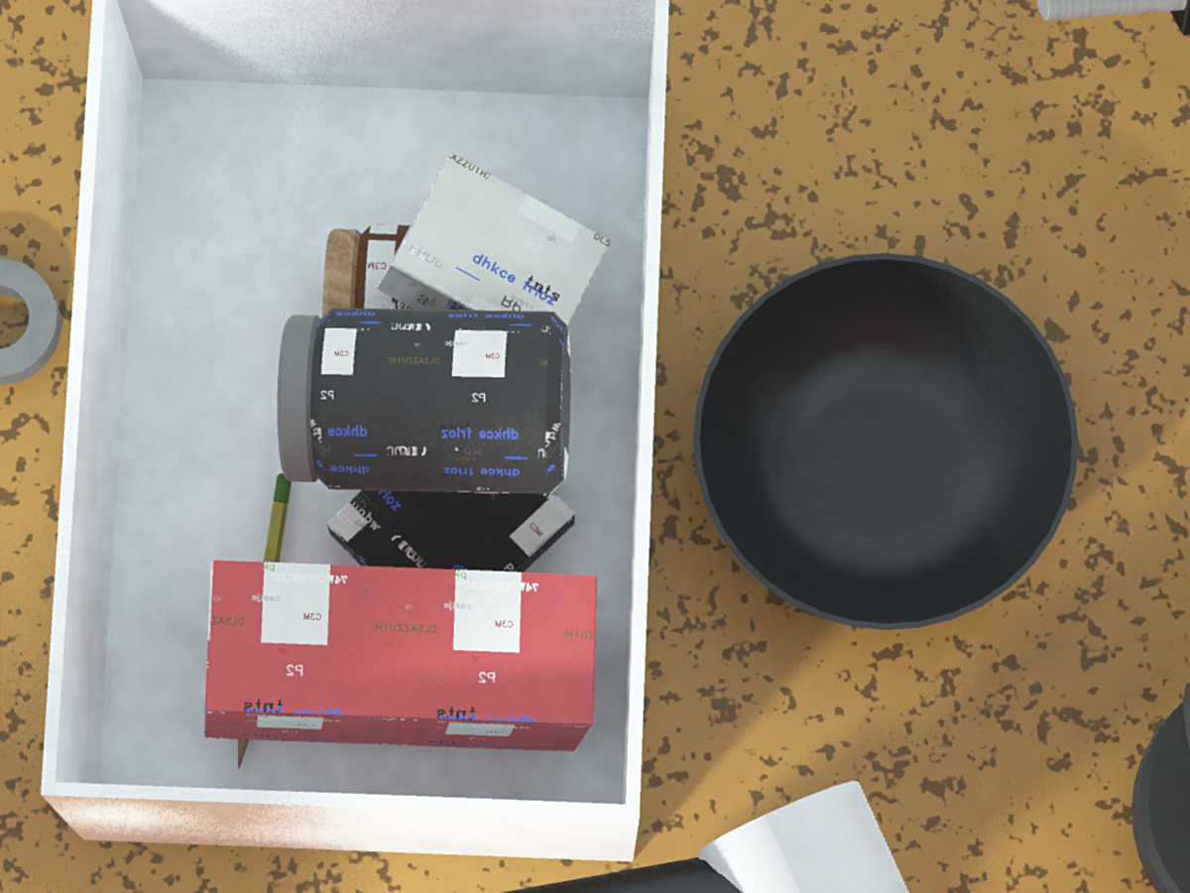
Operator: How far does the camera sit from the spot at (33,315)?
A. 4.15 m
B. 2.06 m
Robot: B
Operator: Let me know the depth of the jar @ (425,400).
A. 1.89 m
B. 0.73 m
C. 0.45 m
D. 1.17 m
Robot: A
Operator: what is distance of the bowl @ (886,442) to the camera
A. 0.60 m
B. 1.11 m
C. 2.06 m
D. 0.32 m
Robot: C
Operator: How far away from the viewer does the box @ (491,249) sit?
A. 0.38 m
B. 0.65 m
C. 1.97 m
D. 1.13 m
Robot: C
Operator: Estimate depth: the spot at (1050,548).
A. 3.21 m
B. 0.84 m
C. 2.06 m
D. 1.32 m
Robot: C
